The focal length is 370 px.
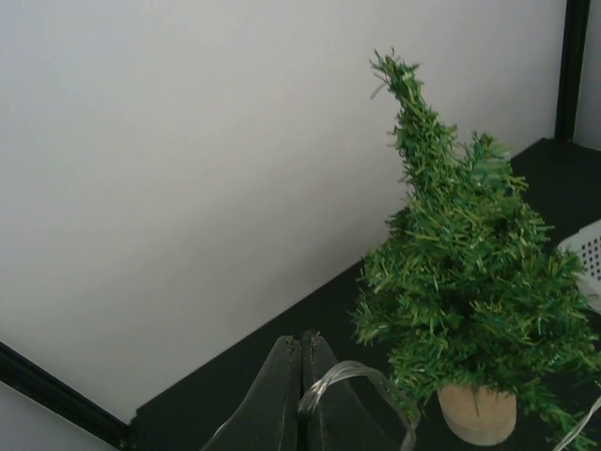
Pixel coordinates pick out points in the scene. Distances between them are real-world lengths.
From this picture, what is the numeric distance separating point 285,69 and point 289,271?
0.37 metres

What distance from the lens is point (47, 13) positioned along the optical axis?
0.40m

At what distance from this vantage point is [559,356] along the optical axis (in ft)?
1.02

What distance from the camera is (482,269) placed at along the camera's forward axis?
309mm

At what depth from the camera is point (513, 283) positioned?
0.28 metres

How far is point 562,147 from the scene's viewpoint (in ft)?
2.81

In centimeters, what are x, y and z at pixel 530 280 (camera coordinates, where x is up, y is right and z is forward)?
(-4.1, 17.7, 28.4)

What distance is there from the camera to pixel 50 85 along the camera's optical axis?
0.43 m

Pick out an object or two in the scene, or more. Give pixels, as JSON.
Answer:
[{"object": "wire", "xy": [352, 372]}]

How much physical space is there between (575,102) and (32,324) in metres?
1.17

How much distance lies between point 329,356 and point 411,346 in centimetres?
29.3

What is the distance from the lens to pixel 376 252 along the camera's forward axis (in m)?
0.35

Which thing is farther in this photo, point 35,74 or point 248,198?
point 248,198

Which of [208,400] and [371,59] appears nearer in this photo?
[371,59]

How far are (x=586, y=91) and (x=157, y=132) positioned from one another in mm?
919

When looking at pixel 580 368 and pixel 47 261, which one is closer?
pixel 580 368

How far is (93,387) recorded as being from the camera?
0.65 meters

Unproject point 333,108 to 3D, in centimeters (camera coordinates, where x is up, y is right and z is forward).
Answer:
(19.8, 5.3, 61.2)
